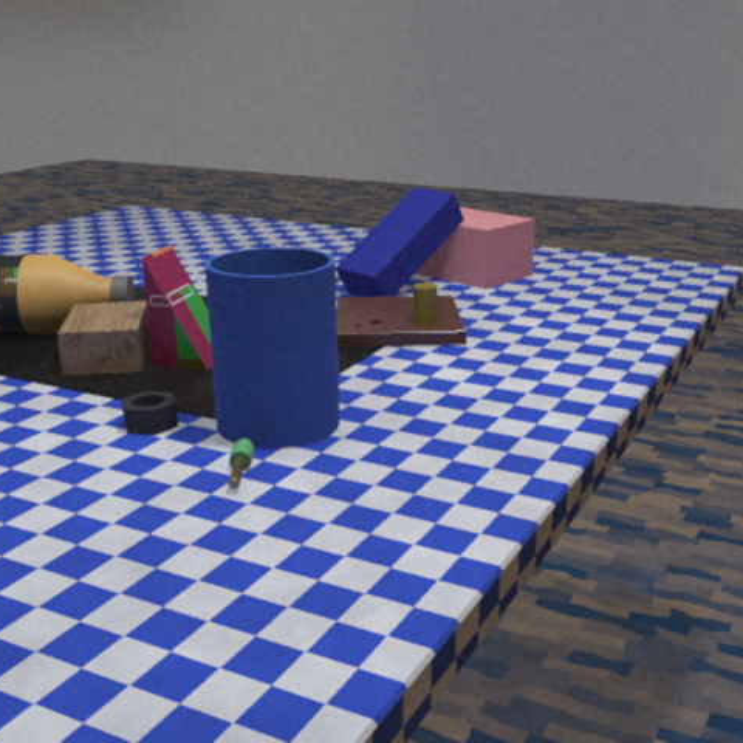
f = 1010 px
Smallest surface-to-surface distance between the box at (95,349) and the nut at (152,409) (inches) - 3 inches
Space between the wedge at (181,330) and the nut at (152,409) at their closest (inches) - 3 inches
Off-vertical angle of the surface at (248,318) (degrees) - 0°
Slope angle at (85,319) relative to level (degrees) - 0°
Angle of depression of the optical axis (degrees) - 19°
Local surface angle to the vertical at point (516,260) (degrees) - 0°
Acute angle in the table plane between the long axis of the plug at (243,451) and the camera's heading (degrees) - 0°
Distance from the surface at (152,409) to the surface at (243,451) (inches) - 3 inches
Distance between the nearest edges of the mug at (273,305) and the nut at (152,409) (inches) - 1 inch
